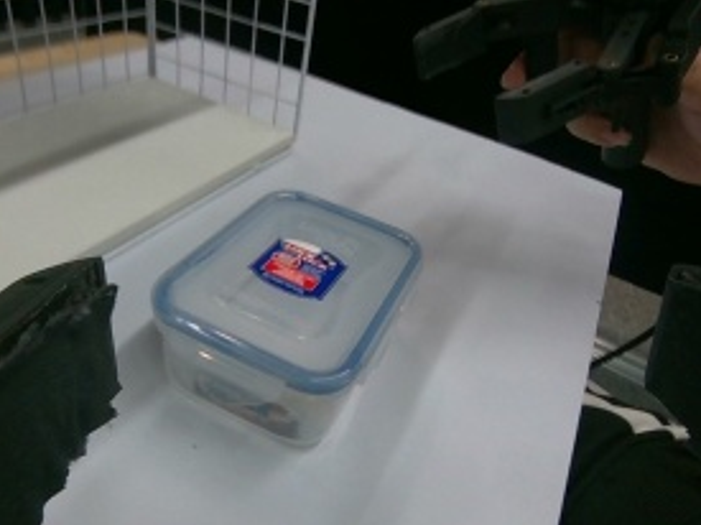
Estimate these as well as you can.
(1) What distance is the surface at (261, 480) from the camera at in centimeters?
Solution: About 22.0 centimetres
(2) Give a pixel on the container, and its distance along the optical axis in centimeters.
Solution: (291, 304), 23.1 centimetres
